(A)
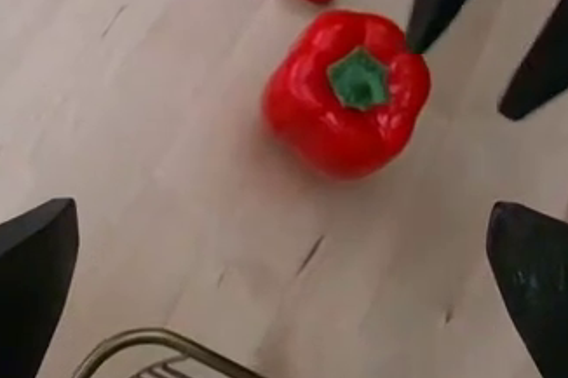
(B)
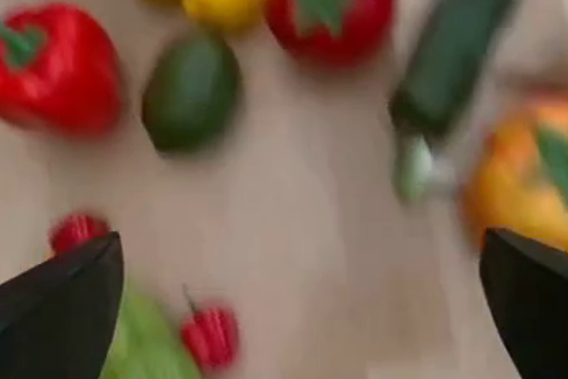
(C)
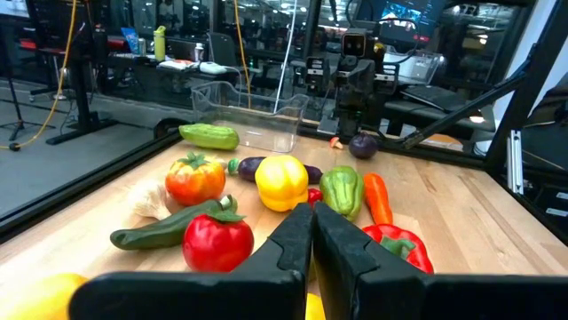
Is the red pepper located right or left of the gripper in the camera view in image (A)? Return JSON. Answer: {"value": "right"}
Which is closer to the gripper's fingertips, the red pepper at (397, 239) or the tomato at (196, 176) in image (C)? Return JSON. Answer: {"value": "red pepper"}
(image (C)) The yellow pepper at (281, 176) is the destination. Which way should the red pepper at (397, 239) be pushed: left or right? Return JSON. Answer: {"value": "left"}
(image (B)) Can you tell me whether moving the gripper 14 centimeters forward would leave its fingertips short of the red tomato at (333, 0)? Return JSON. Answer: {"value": true}
